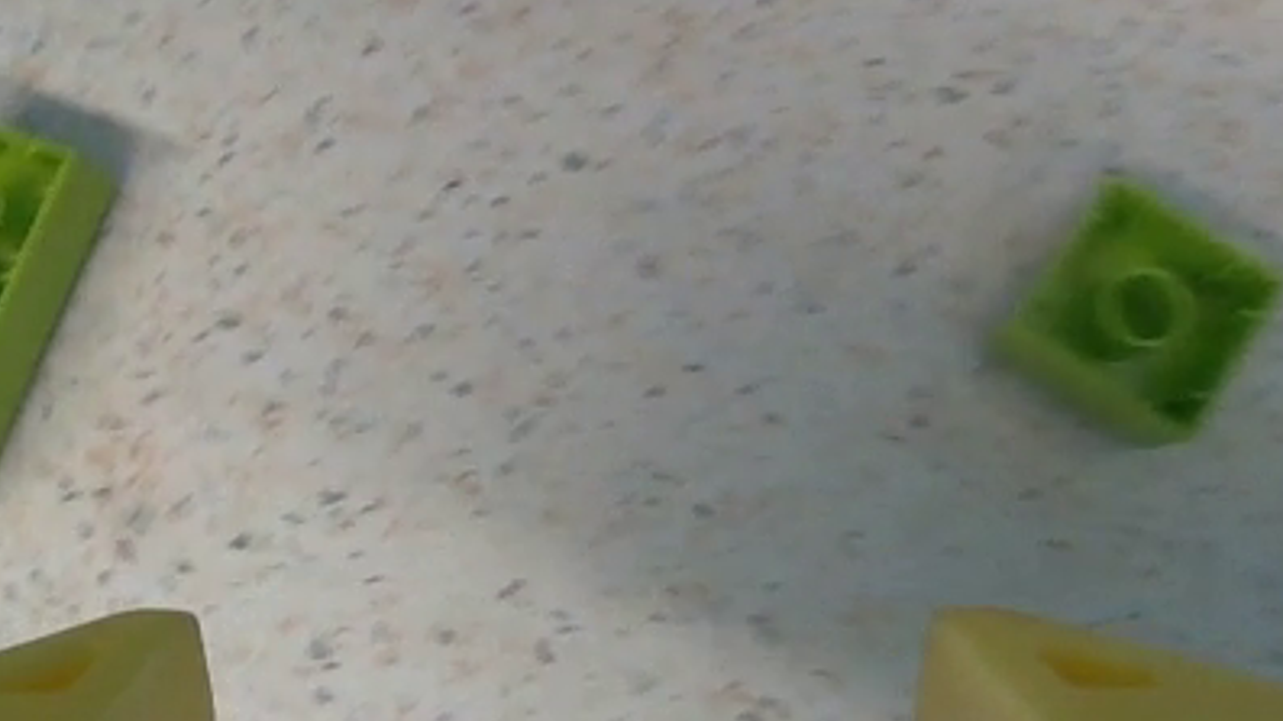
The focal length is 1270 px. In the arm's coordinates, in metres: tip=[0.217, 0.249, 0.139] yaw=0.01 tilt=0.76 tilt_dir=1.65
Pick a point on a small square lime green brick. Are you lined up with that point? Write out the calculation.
Small square lime green brick: at (1142, 318)
Going straight down, the gripper lands at: (606, 630)
Gap right in the picture ≈ 0.087 m
Gap up in the picture ≈ 0.047 m
Picture right, in the arm's axes = (cos(yaw), sin(yaw)) = (cos(0.01), sin(0.01)) = (1.000, 0.010)
Picture up, in the arm's axes = (-sin(yaw), cos(yaw)) = (-0.010, 1.000)
Move = gap right × picture right + gap up × picture up = 0.087 × (1.000, 0.010) + 0.047 × (-0.010, 1.000) = (0.087, 0.048) m
New position = tip + move = (0.217, 0.249) + (0.087, 0.048) = (0.304, 0.297) m
Distance to move = √(0.087² + 0.048²) = 0.099 m
Lined up (within 0.02 m)? 0.099 ≥ 0.02, so no
